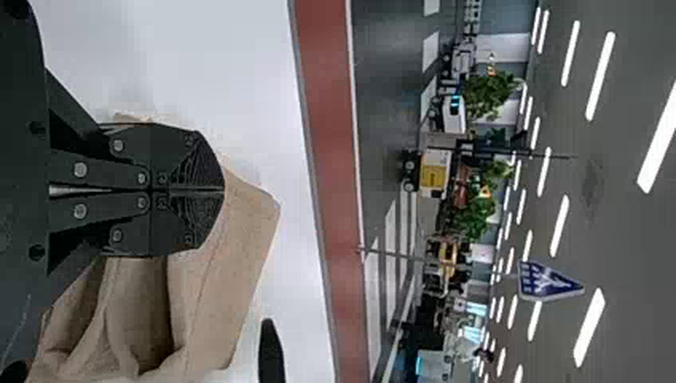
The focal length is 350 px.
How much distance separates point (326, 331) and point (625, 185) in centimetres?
461.6

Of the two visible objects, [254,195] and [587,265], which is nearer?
[254,195]

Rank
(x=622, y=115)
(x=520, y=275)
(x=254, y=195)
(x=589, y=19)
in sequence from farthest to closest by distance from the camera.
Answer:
1. (x=589, y=19)
2. (x=622, y=115)
3. (x=520, y=275)
4. (x=254, y=195)

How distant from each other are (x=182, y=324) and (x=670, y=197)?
4144 mm

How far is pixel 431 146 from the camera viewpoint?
6.664m

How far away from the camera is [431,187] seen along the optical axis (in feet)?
17.773

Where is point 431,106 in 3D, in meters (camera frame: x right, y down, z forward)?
(2.015, -1.818, 7.471)

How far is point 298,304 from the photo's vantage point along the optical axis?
22.67 inches

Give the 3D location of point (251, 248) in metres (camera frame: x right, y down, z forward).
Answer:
(-0.088, 0.059, 0.350)

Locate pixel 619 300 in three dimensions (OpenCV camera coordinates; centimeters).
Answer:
(307.1, 121.0, 373.1)

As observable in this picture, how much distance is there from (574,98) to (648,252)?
411.1cm

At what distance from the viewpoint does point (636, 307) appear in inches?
132.39

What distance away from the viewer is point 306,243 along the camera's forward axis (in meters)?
0.572

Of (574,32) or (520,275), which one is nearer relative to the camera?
(520,275)

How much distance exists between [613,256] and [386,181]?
9.181ft

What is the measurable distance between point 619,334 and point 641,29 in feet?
11.487

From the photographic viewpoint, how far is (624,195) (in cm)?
393.0

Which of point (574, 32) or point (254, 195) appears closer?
point (254, 195)

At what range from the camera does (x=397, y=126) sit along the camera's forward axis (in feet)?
15.967

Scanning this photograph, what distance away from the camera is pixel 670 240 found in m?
2.974

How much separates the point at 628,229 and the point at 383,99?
3047mm

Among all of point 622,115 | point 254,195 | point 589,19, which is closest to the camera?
point 254,195

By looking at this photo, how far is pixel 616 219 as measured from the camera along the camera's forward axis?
4035 millimetres
